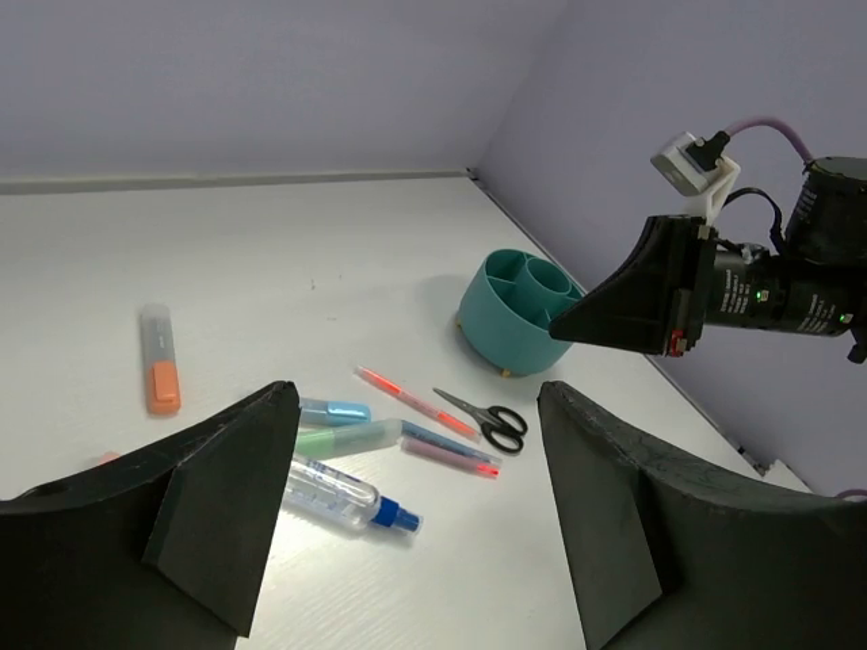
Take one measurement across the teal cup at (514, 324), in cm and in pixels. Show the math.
Actual size ≈ 14.4 cm
Endpoints: (492, 363), (550, 263)
Size in pixels = √((550 - 492)² + (363 - 263)²) = 116 px
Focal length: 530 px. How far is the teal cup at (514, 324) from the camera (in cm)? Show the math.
Depth = focal length × actual size / size in pixels = 530 × 14.4 / 116 = 65.8 cm
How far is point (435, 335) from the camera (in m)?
0.655
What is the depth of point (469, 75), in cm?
85.9
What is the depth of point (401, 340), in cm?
62.4
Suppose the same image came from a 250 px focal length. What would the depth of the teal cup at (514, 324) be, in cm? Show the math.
Depth = focal length × actual size / size in pixels = 250 × 14.4 / 116 = 31.0 cm
